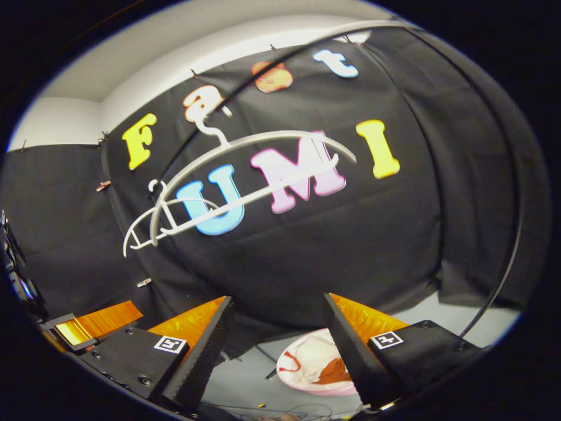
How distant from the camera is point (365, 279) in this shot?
0.884 m

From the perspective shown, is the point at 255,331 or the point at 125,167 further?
the point at 255,331

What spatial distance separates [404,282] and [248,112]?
1.391 meters

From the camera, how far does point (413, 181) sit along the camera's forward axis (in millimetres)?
791

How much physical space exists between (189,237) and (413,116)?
146.1 centimetres

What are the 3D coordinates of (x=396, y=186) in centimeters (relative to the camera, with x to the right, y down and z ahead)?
(57.7, -13.6, 79.6)

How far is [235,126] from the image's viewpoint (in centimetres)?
78.2

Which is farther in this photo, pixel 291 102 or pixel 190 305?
pixel 190 305

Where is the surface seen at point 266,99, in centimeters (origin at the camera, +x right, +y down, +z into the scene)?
(-6.4, -61.2, 76.1)

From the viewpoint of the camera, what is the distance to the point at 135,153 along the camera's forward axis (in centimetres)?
78.0

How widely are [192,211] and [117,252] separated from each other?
1.850 ft

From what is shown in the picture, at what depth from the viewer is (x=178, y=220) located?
85.1cm

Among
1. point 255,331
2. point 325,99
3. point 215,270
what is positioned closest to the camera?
point 325,99

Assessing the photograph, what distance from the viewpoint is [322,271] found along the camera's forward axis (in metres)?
0.876

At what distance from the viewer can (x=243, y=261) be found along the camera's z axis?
2.881ft

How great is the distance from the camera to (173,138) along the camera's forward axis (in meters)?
0.786

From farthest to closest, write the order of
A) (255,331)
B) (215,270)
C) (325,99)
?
(255,331) > (215,270) > (325,99)

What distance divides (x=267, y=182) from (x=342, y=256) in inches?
21.16

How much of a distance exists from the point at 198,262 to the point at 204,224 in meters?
0.248

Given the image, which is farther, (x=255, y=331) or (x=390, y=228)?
(x=255, y=331)

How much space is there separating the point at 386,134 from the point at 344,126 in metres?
0.231

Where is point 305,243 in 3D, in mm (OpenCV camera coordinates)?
(119, 173, 852)

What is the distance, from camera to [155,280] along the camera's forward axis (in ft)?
2.840
